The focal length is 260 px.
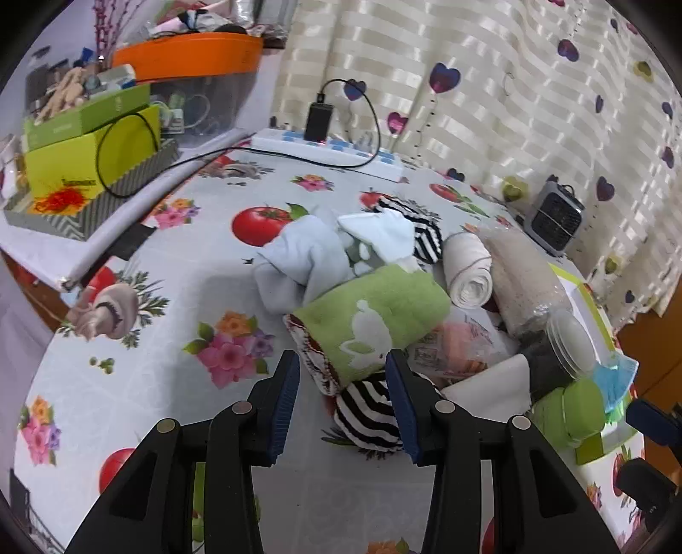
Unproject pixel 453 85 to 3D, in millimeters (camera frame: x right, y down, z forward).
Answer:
(210, -380, 346)

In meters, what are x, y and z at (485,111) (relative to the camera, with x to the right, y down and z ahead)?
(0.286, -0.352, 0.370)

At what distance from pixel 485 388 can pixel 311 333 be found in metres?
0.123

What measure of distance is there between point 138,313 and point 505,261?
32.9 centimetres

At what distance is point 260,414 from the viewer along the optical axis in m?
0.077

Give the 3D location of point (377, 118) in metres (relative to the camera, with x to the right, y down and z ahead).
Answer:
(0.073, -0.344, 0.444)

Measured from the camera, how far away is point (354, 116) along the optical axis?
1.444 ft

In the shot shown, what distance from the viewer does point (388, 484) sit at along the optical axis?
0.121 meters

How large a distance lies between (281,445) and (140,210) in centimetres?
30.2

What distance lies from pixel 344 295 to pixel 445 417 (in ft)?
0.344

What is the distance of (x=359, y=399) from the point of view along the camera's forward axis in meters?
0.133

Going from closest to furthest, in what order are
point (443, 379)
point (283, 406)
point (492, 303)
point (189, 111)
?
1. point (283, 406)
2. point (443, 379)
3. point (492, 303)
4. point (189, 111)

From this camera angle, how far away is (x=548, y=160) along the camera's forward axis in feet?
1.348

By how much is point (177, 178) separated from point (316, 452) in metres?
0.361

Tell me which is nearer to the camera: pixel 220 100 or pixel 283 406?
pixel 283 406

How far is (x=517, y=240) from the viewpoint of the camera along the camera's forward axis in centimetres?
23.4

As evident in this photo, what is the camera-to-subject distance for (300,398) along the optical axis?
14.8cm

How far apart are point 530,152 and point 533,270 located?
17.00 inches

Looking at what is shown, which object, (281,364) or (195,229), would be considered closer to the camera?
(281,364)

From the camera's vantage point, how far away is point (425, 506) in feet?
0.370

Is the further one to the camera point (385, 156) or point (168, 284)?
point (385, 156)

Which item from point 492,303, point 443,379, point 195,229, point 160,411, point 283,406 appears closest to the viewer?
point 283,406

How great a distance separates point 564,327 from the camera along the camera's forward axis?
161 millimetres
